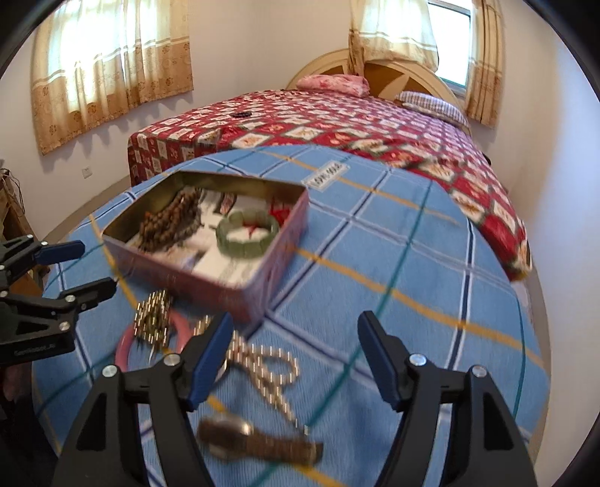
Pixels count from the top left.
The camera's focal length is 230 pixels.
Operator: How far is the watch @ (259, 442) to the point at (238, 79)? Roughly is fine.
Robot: It comes to 2911 mm.
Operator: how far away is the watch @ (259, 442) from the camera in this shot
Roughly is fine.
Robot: I'd estimate 100 mm.
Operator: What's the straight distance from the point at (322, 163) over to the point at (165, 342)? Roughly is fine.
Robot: Close to 344 mm.
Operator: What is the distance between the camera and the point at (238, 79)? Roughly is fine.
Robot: Looks like 2008 mm.
